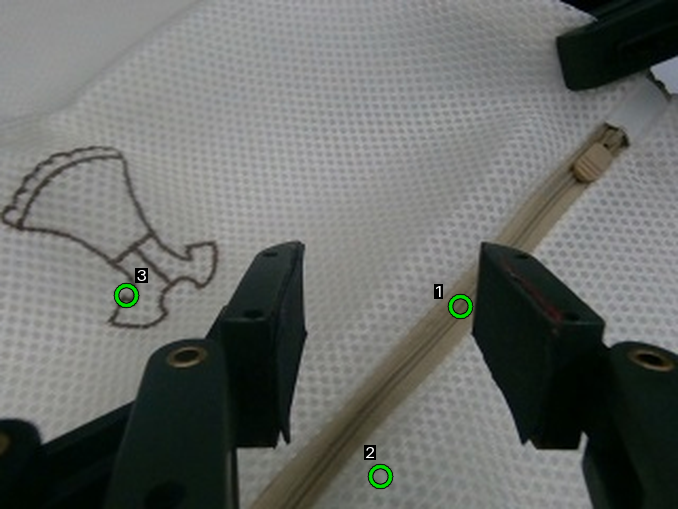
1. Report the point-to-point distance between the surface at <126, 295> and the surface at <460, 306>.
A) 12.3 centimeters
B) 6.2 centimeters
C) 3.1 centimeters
A)
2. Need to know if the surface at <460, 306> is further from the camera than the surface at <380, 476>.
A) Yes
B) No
A)
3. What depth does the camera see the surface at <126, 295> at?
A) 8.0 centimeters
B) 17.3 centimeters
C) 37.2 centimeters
B)
